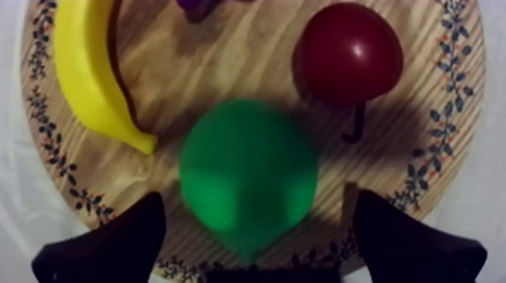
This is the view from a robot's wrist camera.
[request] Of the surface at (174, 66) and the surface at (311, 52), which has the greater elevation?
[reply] surface at (311, 52)
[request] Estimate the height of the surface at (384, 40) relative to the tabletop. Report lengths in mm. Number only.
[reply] 44
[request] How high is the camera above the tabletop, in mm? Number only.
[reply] 167
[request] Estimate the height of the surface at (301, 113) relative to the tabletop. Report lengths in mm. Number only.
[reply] 0
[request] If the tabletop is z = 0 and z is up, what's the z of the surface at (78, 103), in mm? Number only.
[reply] 34
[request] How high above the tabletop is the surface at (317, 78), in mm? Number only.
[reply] 36
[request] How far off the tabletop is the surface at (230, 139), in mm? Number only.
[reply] 56
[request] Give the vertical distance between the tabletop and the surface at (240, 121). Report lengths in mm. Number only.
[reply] 52
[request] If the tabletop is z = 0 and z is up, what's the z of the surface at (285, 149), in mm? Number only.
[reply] 53
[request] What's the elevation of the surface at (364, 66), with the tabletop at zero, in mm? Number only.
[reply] 45
